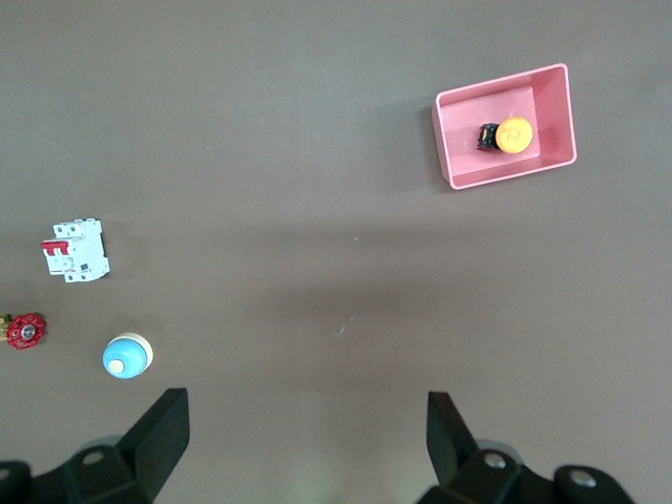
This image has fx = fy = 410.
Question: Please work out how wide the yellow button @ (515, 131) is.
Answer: approximately 3.8 cm

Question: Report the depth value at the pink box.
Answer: approximately 49.7 cm

